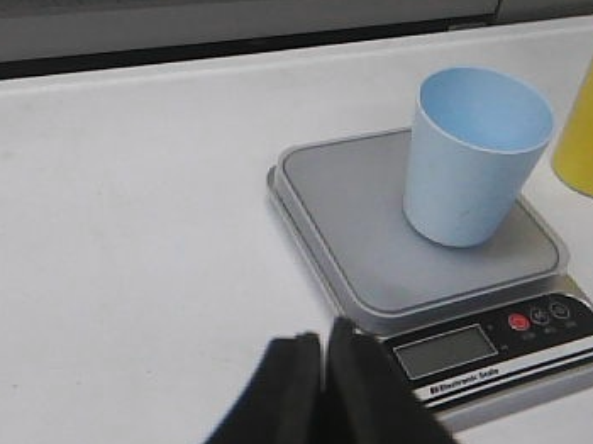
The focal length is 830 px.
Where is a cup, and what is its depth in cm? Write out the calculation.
Location: (483, 126)
Edge pixels: (457, 246), (494, 72)
Apparent size = sqrt((494 - 457)^2 + (246 - 72)^2) = 178 px
Physical size: about 10.0 cm
Depth = focal length * physical size / apparent size = 830 * 10.0 / 178 = 46.6 cm
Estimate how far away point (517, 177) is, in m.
0.44
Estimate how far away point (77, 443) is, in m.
0.40
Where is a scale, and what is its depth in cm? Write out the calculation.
Location: (492, 333)
Edge pixels: (327, 142), (559, 394)
Apparent size = sqrt((559 - 327)^2 + (394 - 142)^2) = 343 px
Physical size: about 20.6 cm
Depth = focal length * physical size / apparent size = 830 * 20.6 / 343 = 49.8 cm
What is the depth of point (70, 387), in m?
0.42
